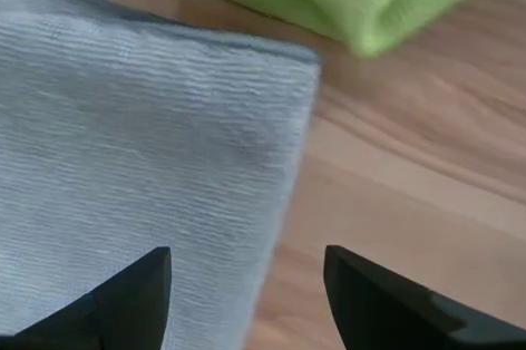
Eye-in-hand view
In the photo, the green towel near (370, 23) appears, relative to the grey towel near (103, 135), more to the right.
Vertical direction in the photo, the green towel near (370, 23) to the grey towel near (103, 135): down.
